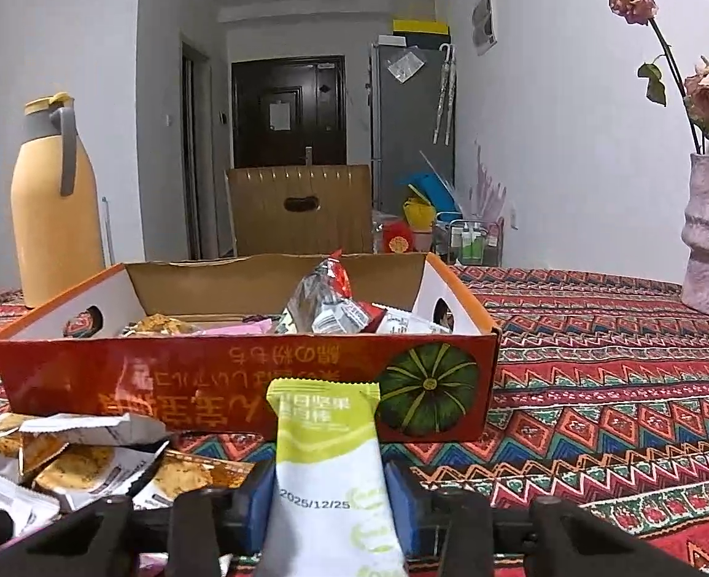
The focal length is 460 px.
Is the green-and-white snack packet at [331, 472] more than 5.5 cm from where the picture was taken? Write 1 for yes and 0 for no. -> 1
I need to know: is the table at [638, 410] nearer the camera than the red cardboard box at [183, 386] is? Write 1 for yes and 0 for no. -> 0
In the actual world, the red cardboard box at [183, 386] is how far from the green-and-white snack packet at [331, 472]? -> about 14.1 cm
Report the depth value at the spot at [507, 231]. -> about 194.2 cm
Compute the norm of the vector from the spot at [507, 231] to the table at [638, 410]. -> about 175.8 cm
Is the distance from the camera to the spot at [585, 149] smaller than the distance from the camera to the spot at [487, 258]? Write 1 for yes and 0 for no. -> 1
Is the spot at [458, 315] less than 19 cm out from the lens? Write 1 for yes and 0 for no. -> 0
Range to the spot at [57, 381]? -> about 23.8 cm
